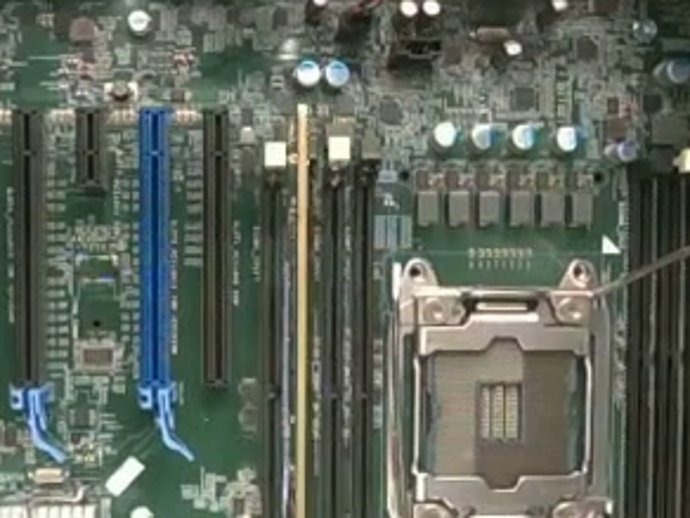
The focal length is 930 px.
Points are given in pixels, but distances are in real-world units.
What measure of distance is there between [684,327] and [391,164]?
0.380 feet

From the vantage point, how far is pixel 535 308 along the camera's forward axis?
12.66 inches

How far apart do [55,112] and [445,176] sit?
132mm

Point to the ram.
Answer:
[301, 308]

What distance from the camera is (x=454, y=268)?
0.321 metres

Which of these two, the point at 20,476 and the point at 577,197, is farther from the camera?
the point at 577,197

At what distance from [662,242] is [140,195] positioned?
176 mm

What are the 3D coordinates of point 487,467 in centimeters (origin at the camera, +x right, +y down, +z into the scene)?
(4.8, 7.1, 31.9)

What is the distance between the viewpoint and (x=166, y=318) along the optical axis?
302 millimetres

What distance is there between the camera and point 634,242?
327 mm

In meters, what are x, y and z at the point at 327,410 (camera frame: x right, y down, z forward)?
(-0.006, 0.051, 0.313)

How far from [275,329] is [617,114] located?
5.44 inches

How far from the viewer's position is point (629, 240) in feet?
1.079

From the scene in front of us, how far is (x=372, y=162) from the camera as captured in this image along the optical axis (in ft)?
0.984

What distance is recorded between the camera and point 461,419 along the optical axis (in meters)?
0.319

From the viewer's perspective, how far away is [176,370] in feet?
1.008
